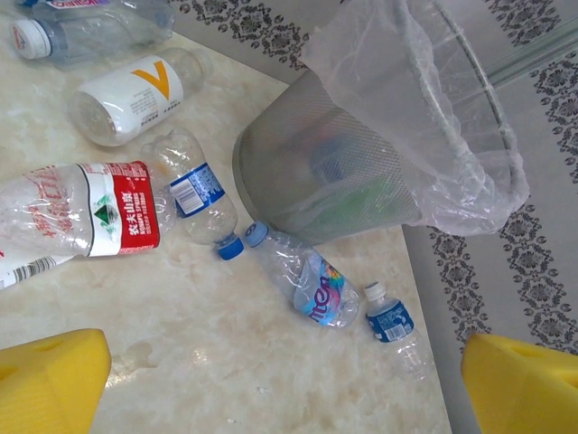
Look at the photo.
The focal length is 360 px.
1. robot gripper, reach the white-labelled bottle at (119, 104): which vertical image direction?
up
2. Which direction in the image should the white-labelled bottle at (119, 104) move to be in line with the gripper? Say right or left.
right
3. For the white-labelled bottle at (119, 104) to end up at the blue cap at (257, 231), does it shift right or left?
right
